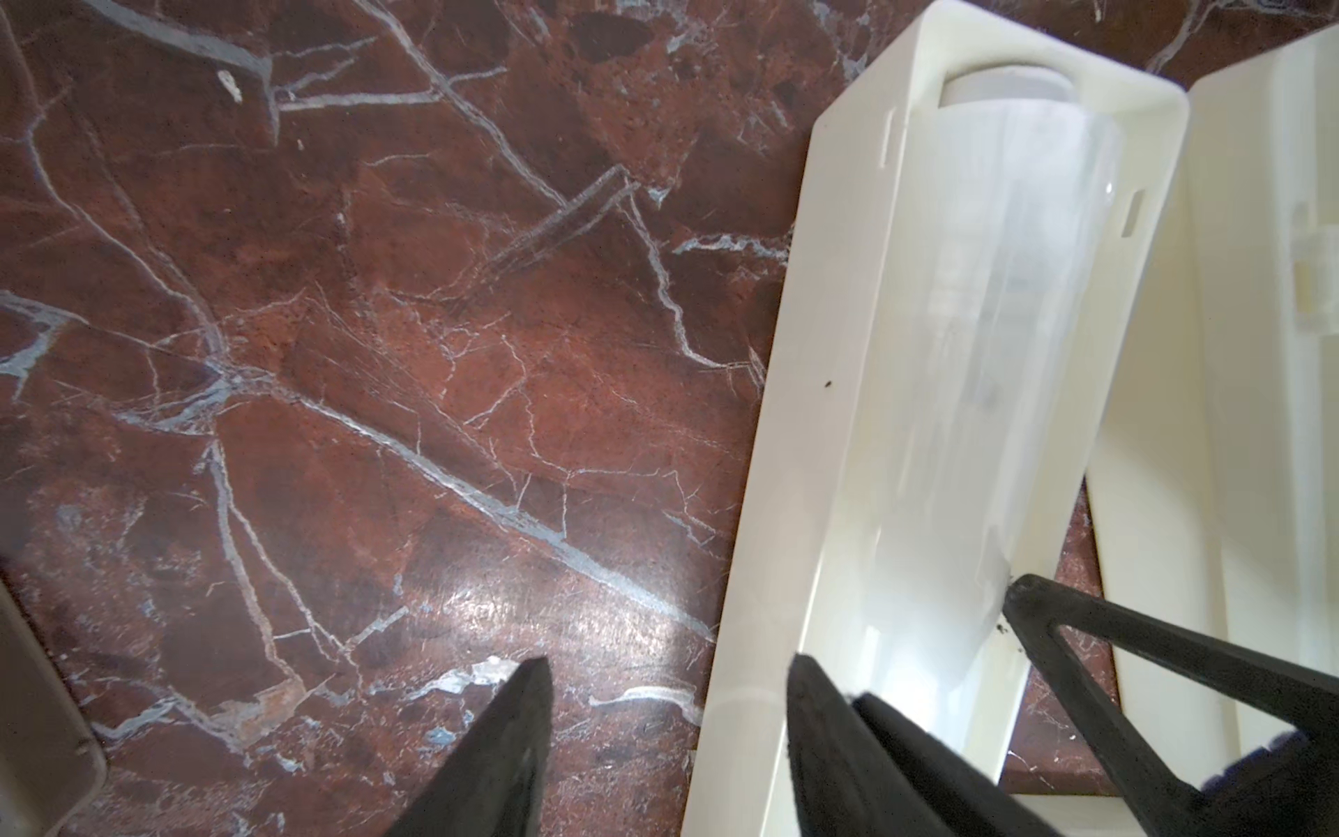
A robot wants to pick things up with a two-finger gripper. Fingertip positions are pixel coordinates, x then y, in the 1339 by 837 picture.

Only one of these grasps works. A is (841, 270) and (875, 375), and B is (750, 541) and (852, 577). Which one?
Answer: B

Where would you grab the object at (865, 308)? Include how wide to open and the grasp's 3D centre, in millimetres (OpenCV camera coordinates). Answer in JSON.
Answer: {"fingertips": [[793, 392], [886, 410]], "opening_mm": 27, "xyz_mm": [50, -4, 138]}

